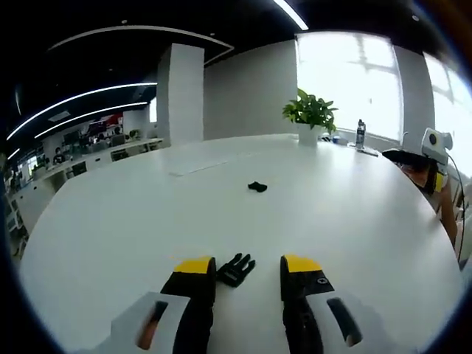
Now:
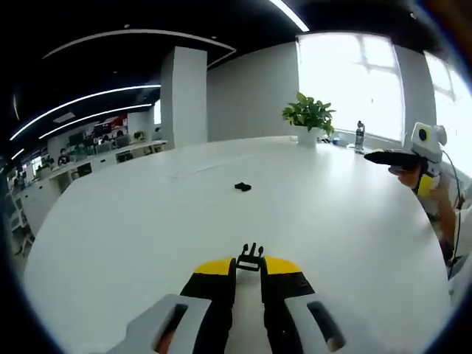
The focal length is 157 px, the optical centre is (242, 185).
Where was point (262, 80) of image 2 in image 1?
[260, 77]
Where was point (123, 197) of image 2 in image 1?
[118, 199]
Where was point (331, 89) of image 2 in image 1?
[330, 87]
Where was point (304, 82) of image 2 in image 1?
[304, 80]
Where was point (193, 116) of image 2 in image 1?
[190, 114]
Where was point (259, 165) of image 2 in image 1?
[267, 163]
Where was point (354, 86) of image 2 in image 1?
[353, 85]
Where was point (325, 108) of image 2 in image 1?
[327, 106]
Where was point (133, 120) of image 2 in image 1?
[128, 118]
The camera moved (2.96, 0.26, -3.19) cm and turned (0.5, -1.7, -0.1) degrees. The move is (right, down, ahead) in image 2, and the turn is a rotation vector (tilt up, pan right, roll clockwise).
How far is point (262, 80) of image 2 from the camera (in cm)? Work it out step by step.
Same point in image 1: (260, 77)
Lens distortion: too large to triangulate
Depth by eye ≈ 233.9 cm
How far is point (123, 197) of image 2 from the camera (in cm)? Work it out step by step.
Same point in image 1: (118, 199)
Lens distortion: too large to triangulate
Depth by eye ≈ 26.3 cm
